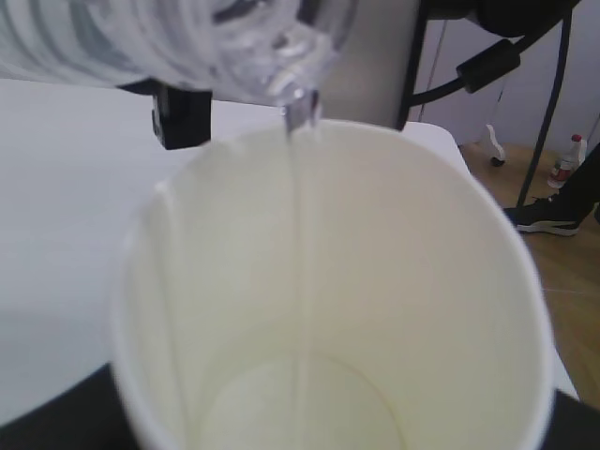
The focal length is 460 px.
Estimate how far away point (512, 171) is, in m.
2.226
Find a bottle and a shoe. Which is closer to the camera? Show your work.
Bottle: pixel (567, 163), depth ≈ 216.3 cm
Shoe: pixel (550, 215), depth ≈ 185.5 cm
Compare the depths: 185.5 < 216.3
Closer: shoe
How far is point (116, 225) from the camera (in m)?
0.343
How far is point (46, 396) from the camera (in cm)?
22.9
